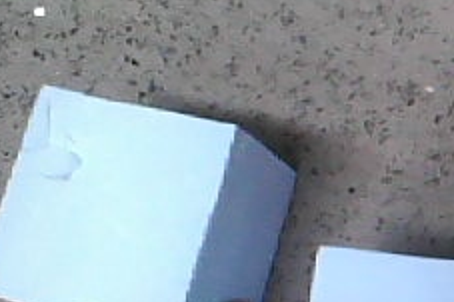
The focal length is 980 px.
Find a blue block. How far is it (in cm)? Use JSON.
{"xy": [141, 217], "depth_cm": 26.1}
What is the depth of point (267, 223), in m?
0.30
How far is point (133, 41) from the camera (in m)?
0.34
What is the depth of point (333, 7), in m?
0.33
